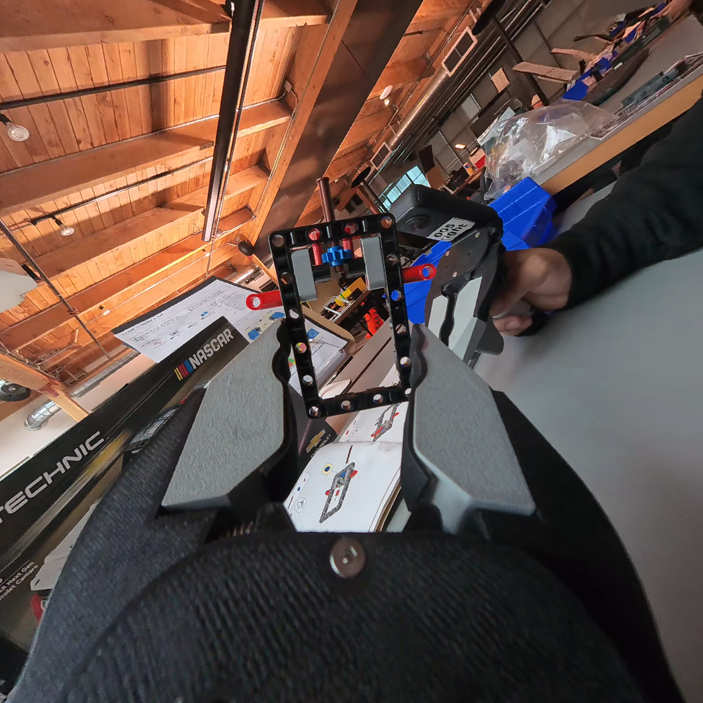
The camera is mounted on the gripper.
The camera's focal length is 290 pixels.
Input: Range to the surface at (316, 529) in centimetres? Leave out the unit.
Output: 31.4
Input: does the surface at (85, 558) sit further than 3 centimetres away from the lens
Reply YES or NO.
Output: YES
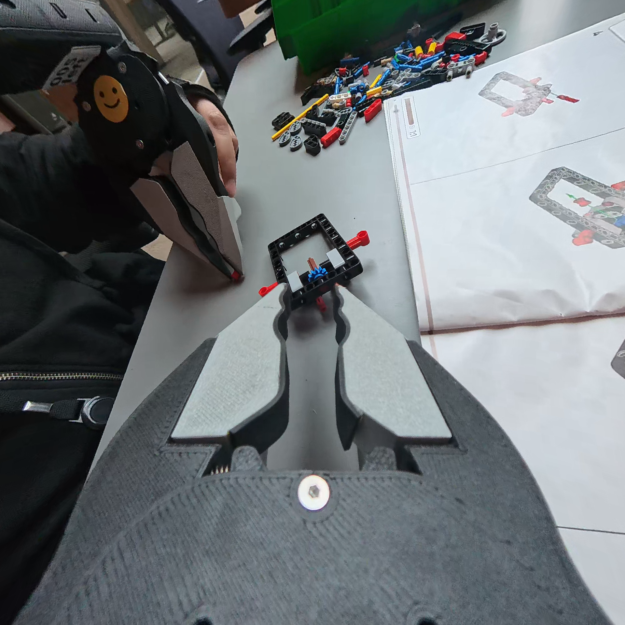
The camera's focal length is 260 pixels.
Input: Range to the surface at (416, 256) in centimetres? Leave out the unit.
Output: 16.9
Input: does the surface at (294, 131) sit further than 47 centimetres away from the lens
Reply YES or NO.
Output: NO
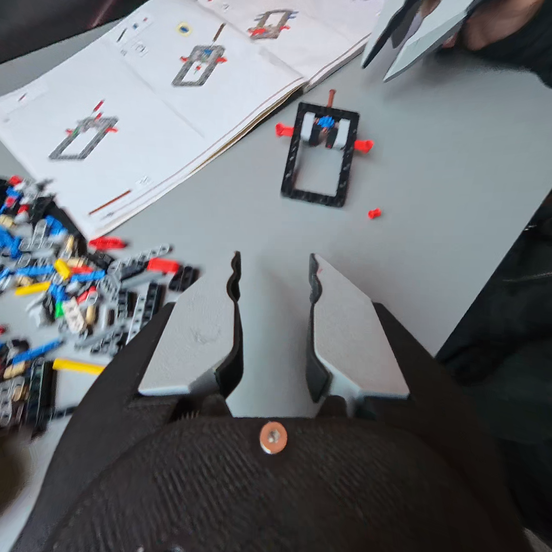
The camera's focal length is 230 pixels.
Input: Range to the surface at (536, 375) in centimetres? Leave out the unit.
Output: 16.7
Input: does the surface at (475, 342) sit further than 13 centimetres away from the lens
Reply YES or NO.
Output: YES
